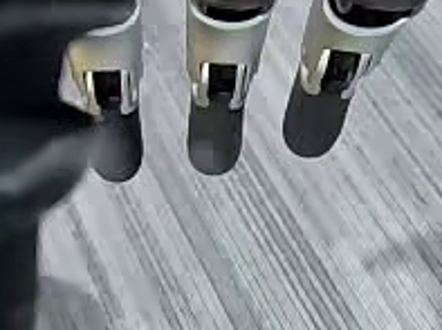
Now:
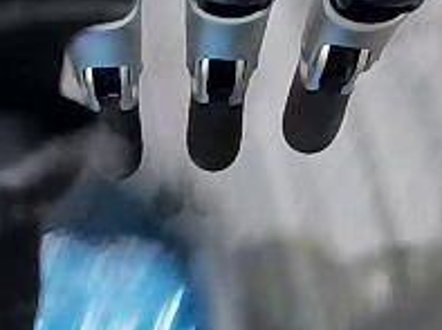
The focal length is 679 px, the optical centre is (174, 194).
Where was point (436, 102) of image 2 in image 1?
hidden
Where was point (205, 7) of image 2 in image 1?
on the gripper
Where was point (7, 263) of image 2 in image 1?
on the gripper
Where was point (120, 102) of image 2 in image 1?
on the gripper
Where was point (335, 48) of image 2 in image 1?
on the gripper
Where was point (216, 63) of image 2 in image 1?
on the gripper
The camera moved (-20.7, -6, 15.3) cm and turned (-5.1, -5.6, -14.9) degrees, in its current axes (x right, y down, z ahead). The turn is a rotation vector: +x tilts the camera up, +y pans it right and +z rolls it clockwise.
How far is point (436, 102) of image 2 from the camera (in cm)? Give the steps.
In image 1: hidden, so can't triangulate
Depth ~ 58.9 cm
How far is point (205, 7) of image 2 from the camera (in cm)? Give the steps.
In image 1: it moves with the camera, so can't triangulate
Depth ~ 13.1 cm
